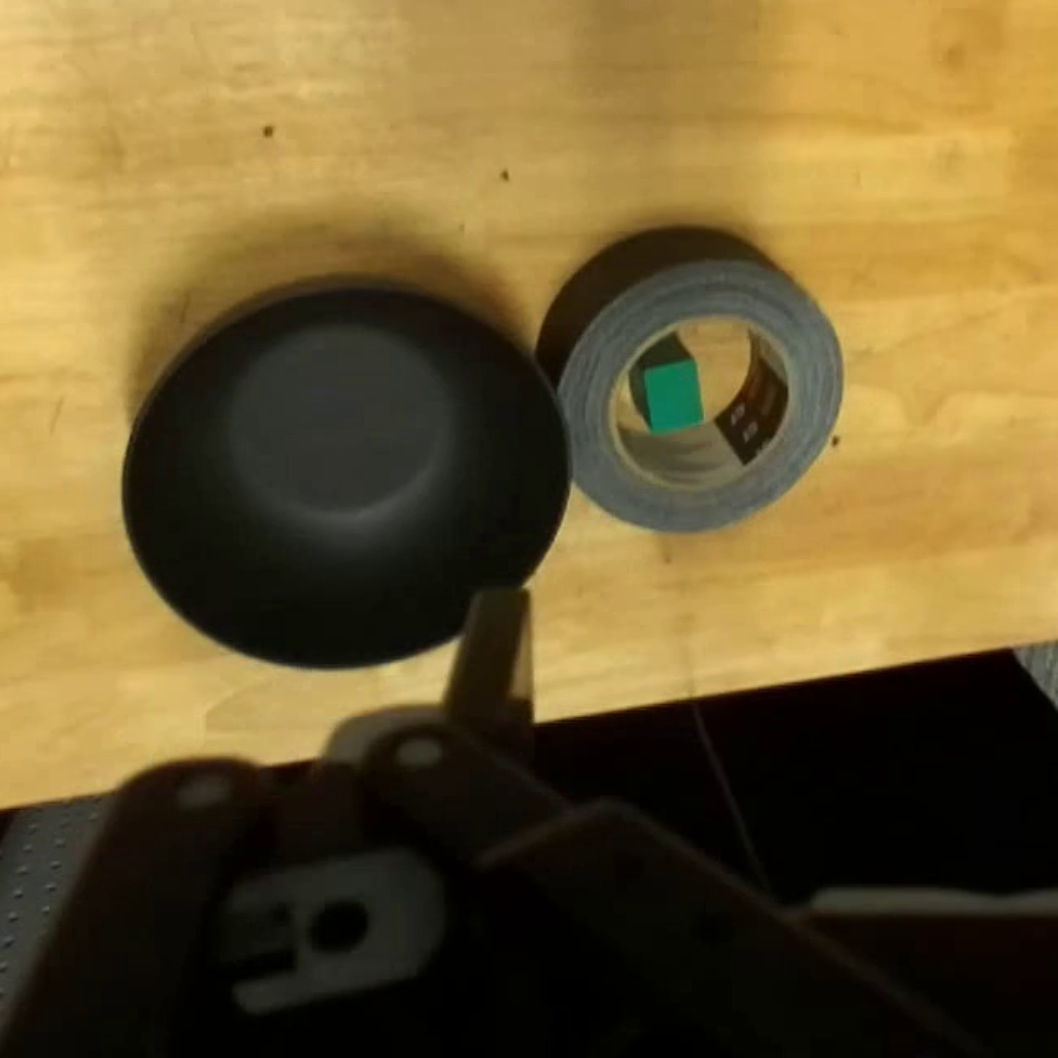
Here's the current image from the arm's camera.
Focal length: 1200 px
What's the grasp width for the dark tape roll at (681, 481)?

11.9 cm

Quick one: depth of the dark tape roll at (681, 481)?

53.0 cm

